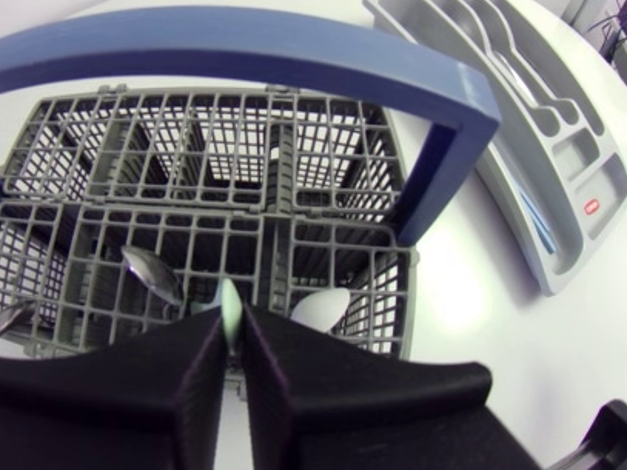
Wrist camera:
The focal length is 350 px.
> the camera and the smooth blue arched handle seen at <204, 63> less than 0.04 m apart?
no
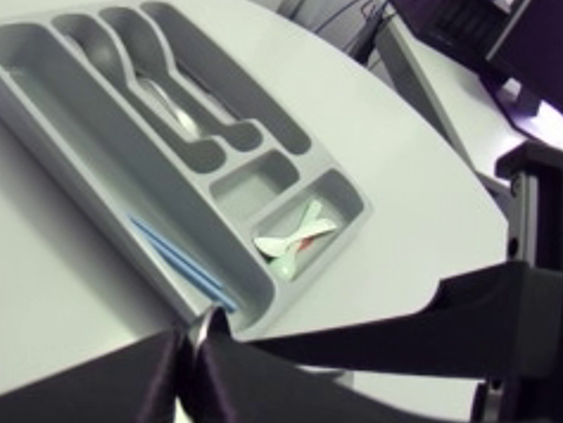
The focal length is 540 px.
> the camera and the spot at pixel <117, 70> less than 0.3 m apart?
no
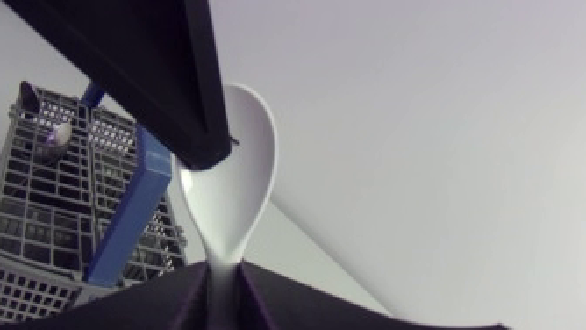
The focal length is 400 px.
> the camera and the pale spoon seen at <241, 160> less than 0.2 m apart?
yes
